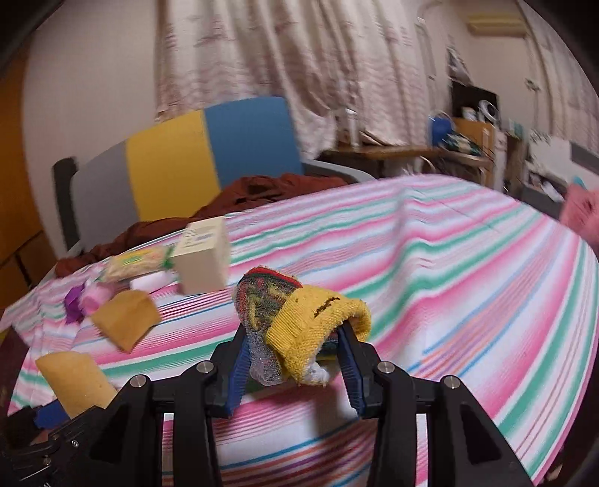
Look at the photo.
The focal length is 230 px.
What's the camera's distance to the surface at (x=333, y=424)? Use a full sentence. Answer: The surface at (x=333, y=424) is at a depth of 104 mm.
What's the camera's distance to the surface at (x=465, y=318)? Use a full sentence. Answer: The surface at (x=465, y=318) is at a depth of 141 mm.
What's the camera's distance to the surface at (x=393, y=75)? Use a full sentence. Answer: The surface at (x=393, y=75) is at a depth of 952 mm.
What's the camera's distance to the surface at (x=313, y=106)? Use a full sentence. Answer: The surface at (x=313, y=106) is at a depth of 1017 mm.
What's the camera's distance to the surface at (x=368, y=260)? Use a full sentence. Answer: The surface at (x=368, y=260) is at a depth of 241 mm.
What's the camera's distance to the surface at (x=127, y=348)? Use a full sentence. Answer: The surface at (x=127, y=348) is at a depth of 160 mm.
